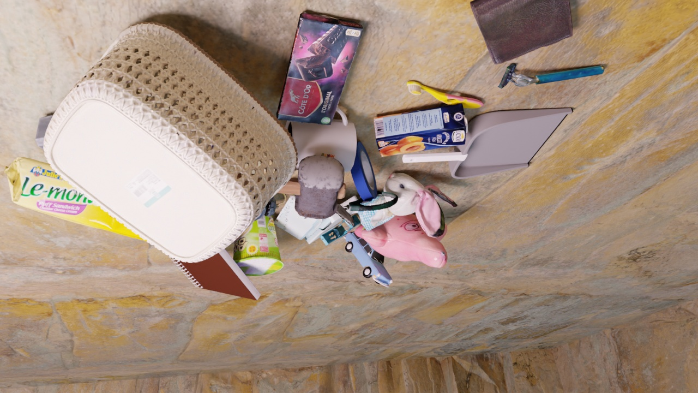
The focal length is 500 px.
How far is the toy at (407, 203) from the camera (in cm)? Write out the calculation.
Edge pixels: (348, 203), (443, 215)
Real size: about 17.4 cm
Size in the image = sqrt((443 - 348)^2 + (215 - 203)^2) = 96 px
Depth = focal length * real size / size in the image = 500 * 17.4 / 96 = 90.6 cm
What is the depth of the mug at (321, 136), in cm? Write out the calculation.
Edge pixels: (286, 126), (355, 126)
Real size: about 9.7 cm
Size in the image = 355 - 286 = 69 px
Depth = focal length * real size / size in the image = 500 * 9.7 / 69 = 70.3 cm
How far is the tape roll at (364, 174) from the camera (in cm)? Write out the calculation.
Edge pixels: (357, 142), (373, 198)
Real size: about 9.1 cm
Size in the image = sqrt((373 - 357)^2 + (198 - 142)^2) = 58 px
Depth = focal length * real size / size in the image = 500 * 9.1 / 58 = 78.4 cm
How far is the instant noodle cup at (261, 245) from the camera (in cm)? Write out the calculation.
Edge pixels: (262, 216), (262, 275)
Real size: about 11.2 cm
Size in the image = 275 - 216 = 59 px
Depth = focal length * real size / size in the image = 500 * 11.2 / 59 = 94.9 cm
